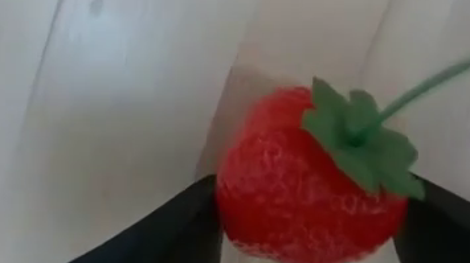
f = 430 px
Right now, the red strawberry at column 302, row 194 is 2.8 centimeters from the gripper tips.
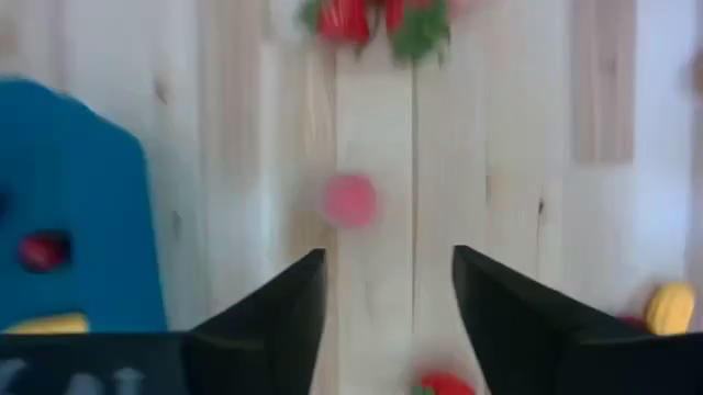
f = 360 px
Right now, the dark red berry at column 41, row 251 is 19.9 centimeters from the gripper tips.
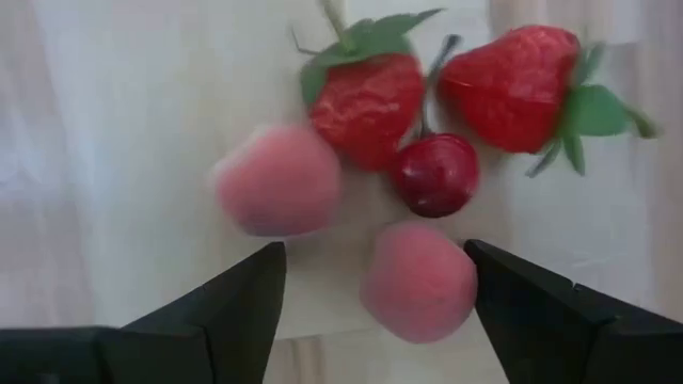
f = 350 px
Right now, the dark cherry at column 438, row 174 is 3.3 centimeters from the gripper tips.
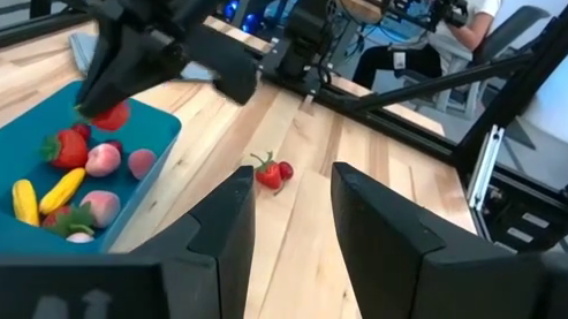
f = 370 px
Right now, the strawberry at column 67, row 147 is 32.3 centimeters from the gripper tips.
